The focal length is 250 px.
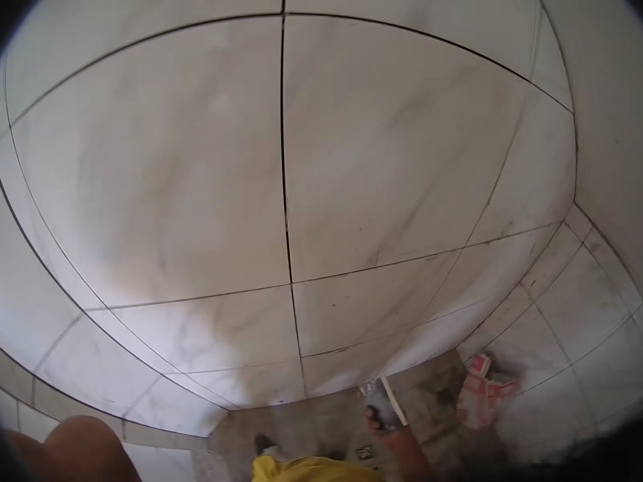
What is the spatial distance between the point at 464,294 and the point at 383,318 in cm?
33.6

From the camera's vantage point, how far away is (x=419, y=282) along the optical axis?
0.570 m

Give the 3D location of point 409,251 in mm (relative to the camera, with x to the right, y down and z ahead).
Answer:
(172, 21, 469)

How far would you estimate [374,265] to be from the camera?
46.2 centimetres

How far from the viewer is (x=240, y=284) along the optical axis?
1.293 ft

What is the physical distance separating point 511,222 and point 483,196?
0.230 metres

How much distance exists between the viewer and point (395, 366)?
1.134 meters

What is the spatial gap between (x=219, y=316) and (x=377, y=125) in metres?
0.435

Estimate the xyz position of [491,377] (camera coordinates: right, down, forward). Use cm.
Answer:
(88.0, 71.7, 92.8)

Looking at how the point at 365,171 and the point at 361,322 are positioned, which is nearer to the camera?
the point at 365,171

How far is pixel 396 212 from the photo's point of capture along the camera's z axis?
0.378 meters

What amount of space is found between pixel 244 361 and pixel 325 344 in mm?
244

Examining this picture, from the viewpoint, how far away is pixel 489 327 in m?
1.158

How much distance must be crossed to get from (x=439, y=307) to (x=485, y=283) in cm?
22.7

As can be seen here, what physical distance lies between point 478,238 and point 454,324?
66.1 cm

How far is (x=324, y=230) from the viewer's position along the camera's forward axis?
366mm

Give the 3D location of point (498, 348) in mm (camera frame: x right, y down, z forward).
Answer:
(892, 549, 935)

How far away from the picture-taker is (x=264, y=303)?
46.2 cm

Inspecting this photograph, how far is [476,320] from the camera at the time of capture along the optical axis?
1112mm
